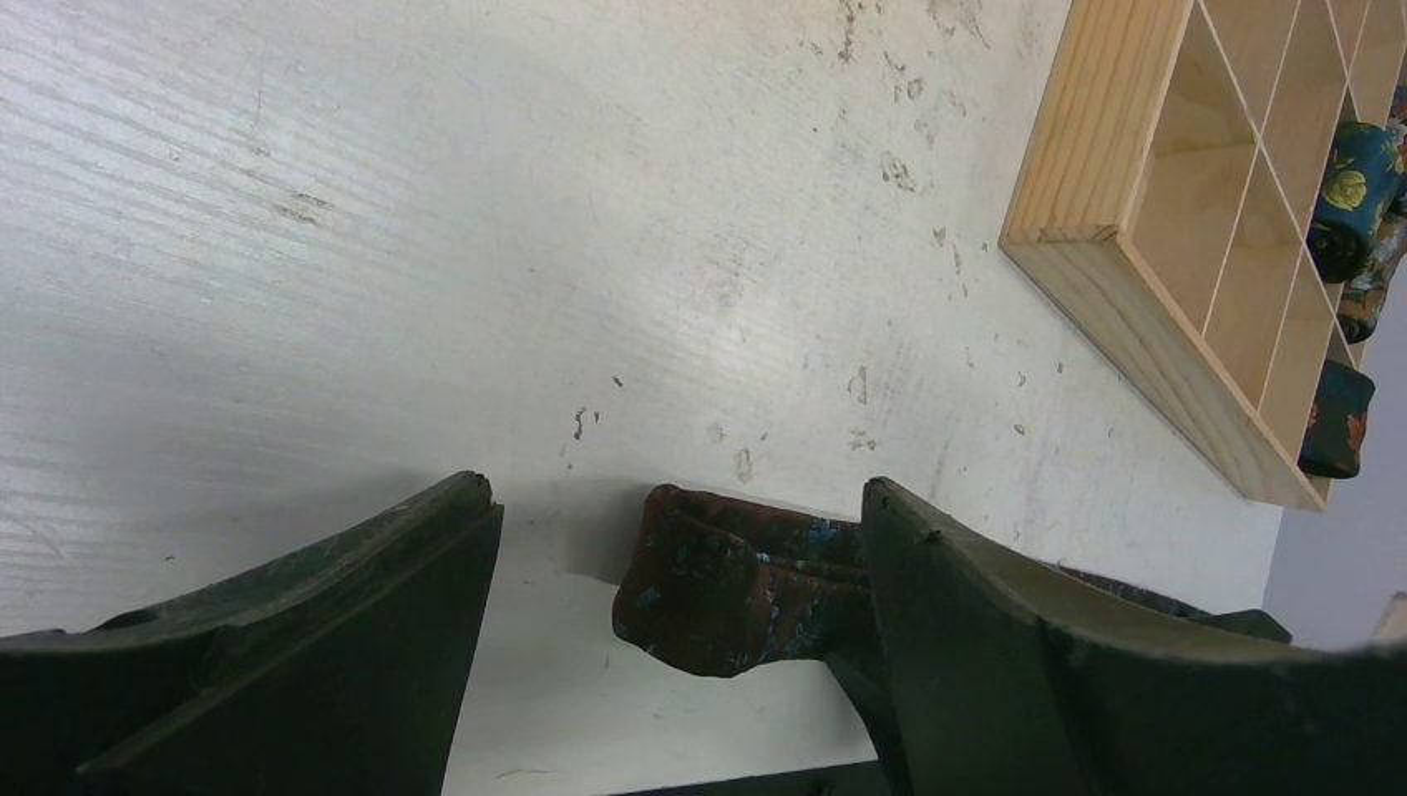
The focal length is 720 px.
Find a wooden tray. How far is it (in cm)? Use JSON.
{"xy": [1203, 90], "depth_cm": 33.1}
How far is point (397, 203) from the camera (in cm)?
16.1
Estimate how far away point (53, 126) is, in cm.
12.5
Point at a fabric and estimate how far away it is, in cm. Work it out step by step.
Location: (1336, 430)
Endpoints: (1327, 476), (1347, 366)
Size in pixels = √((1347 − 1327)² + (476 − 366)²) = 112 px
Real size ≈ 7.8 cm
Depth = focal length × real size / size in pixels = 720 × 7.8 / 112 = 50.1 cm
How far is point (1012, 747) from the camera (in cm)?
7.5
